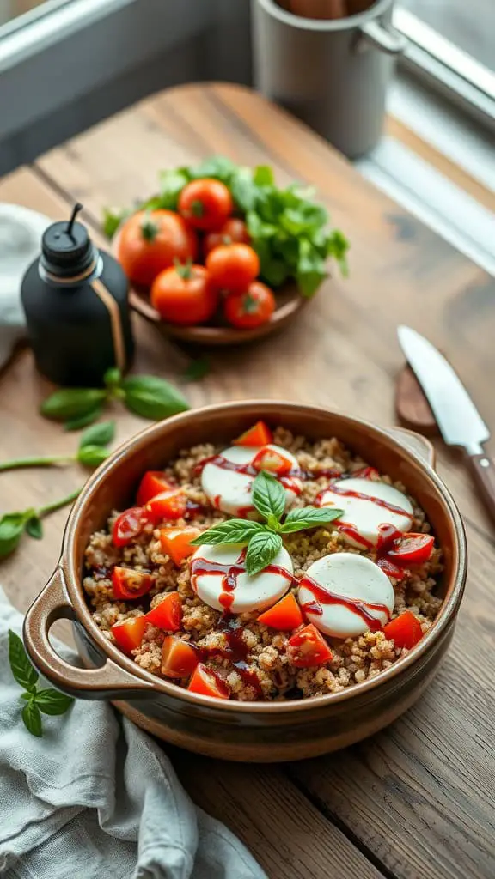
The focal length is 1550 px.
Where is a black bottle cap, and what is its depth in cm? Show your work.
Location: (67, 247)
Opposite edges: (63, 277), (75, 205)
Apparent span = sqrt((75 - 63)^2 + (277 - 205)^2) = 73 px
Physical span ≈ 4.8 cm
Distance from the camera = focal length * physical span / apparent span = 1550 * 4.8 / 73 = 101.9 cm
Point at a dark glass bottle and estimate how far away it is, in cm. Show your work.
Location: (76, 307)
Opposite edges: (74, 208), (88, 385)
Apparent span = sqrt((88 - 74)^2 + (385 - 208)^2) = 178 px
Physical span ≈ 11.9 cm
Distance from the camera = focal length * physical span / apparent span = 1550 * 11.9 / 178 = 103.6 cm
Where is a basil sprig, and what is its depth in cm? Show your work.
Location: (269, 528)
Opposite edges: (191, 544), (343, 511)
Apparent span = sqrt((343 - 191)^2 + (544 - 511)^2) = 156 px
Physical span ≈ 9.1 cm
Distance from the camera = focal length * physical span / apparent span = 1550 * 9.1 / 156 = 90.4 cm
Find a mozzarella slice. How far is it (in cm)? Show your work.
Location: (235, 581)
Opposite edges: (191, 574), (290, 584)
Apparent span = sqrt((290 - 191)^2 + (584 - 574)^2) = 100 px
Physical span ≈ 5.7 cm
Distance from the camera = focal length * physical span / apparent span = 1550 * 5.7 / 100 = 88.3 cm
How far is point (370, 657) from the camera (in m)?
0.88
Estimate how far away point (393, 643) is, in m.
0.88
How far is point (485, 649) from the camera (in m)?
0.96
